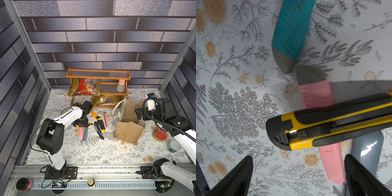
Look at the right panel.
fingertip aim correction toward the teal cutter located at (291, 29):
Left 0.006 meters, up 0.095 meters
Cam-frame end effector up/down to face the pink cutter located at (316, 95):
Up
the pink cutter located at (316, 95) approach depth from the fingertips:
0.046 meters
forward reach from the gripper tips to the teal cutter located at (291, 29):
0.065 meters
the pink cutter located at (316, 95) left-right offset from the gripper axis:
Right 0.021 meters
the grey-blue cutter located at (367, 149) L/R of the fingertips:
Right
